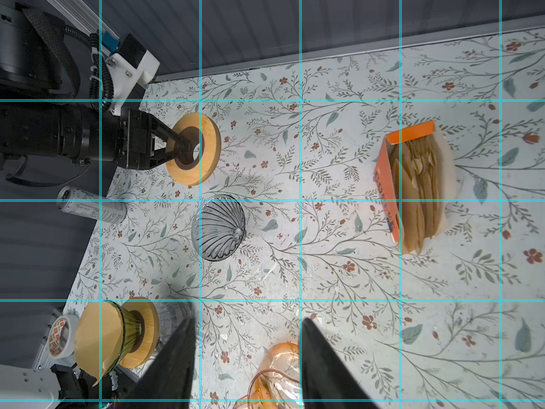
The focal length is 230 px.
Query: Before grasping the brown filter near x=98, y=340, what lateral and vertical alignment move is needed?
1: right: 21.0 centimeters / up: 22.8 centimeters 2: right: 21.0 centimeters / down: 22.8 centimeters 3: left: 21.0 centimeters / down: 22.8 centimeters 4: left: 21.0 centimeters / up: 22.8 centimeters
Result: 3: left: 21.0 centimeters / down: 22.8 centimeters
